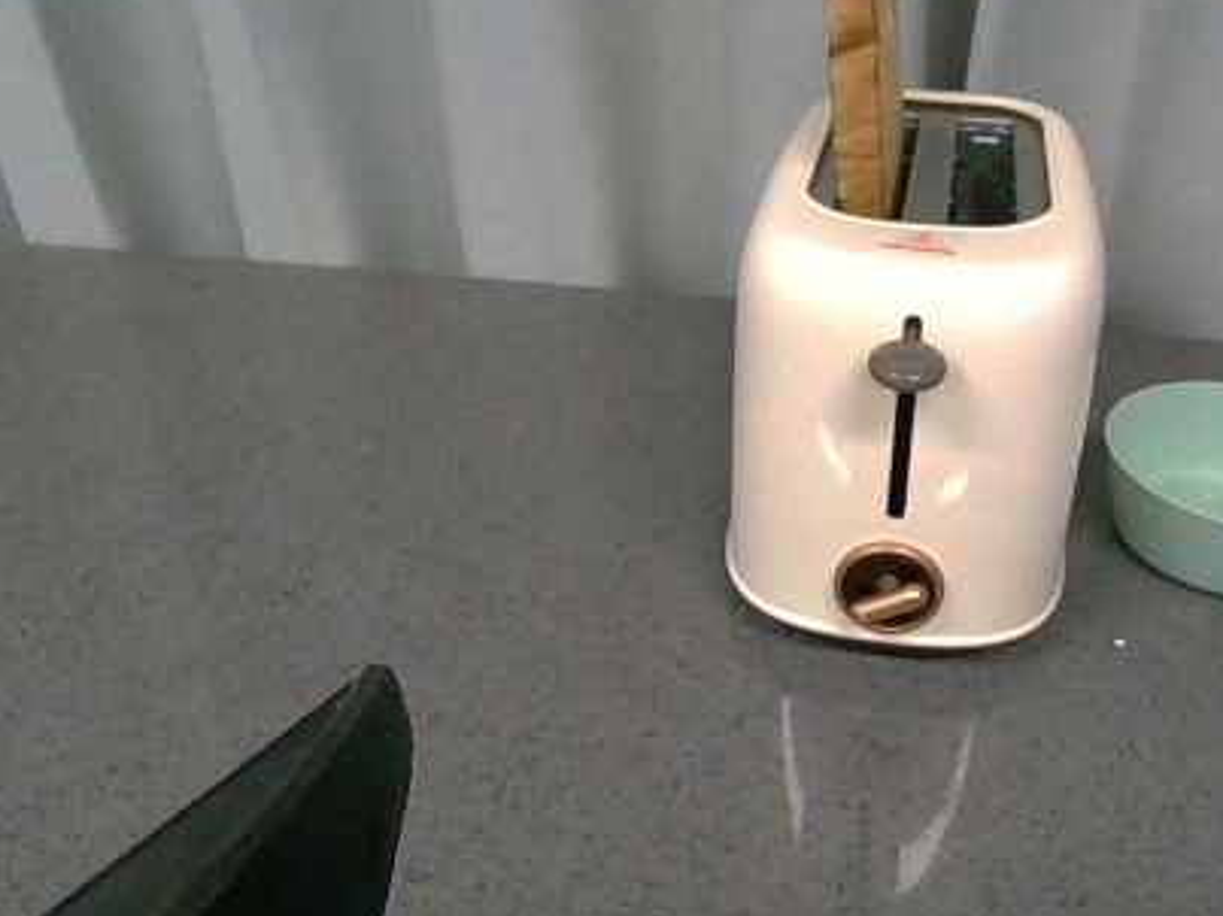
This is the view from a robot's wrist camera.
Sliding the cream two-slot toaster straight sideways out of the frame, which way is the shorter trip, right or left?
Right
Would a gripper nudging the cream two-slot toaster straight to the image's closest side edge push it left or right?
Right
